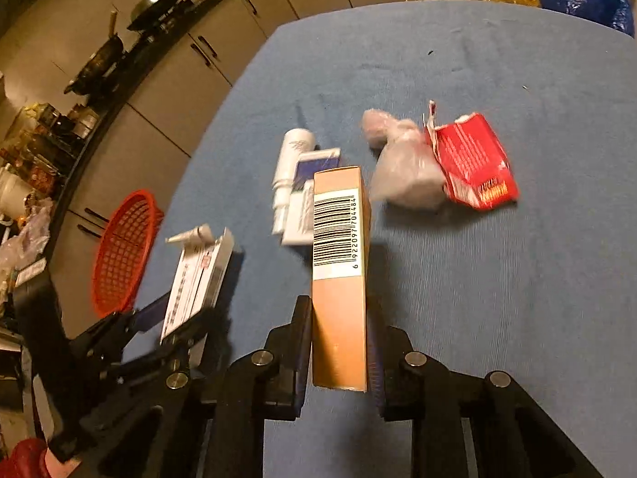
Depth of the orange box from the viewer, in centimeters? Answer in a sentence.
The orange box lies at roughly 12.8 cm from the camera.
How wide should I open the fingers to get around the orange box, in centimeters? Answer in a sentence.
To grasp the orange box, the gripper must open about 2.3 cm.
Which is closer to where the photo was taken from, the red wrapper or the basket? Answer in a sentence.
For the red wrapper versus the basket, closer to the camera is the red wrapper.
